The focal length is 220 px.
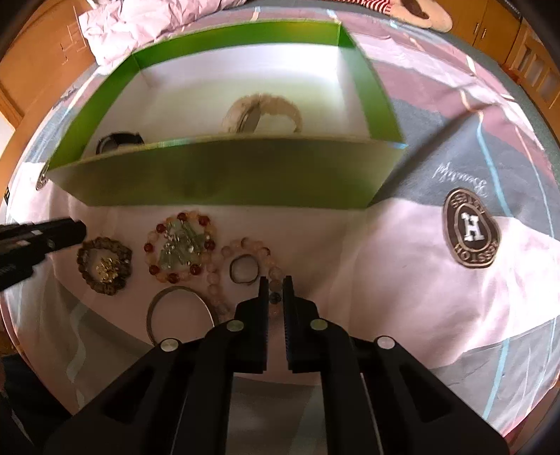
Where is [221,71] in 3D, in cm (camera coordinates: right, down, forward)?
(-7.6, -20.6, 22.4)

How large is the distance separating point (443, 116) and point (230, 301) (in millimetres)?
319

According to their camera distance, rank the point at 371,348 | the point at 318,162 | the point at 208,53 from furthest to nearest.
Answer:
the point at 208,53 > the point at 318,162 > the point at 371,348

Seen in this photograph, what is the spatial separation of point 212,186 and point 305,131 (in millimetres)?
102

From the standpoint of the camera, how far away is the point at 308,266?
0.141m

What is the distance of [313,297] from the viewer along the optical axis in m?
0.134

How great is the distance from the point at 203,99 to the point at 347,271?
23.1cm

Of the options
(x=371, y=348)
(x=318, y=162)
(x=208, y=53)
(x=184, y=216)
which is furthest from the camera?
(x=208, y=53)

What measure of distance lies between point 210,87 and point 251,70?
0.057 meters

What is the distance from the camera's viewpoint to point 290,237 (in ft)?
0.488

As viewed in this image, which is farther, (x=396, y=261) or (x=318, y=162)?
(x=396, y=261)

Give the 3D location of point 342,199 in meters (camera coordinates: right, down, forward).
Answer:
(0.042, -0.019, 0.140)

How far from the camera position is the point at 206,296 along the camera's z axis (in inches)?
5.36

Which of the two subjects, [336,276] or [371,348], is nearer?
[371,348]

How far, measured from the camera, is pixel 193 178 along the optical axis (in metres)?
0.123

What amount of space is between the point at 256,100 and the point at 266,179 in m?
0.075

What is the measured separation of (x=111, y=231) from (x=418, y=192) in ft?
0.887

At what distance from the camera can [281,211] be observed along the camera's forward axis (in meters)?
0.155

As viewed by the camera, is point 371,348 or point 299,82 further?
point 299,82

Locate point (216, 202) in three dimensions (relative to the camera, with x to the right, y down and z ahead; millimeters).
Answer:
(-47, -18, 154)

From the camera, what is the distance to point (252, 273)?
141 mm

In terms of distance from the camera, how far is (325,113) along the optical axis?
190 millimetres

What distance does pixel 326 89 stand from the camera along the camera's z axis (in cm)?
20.6
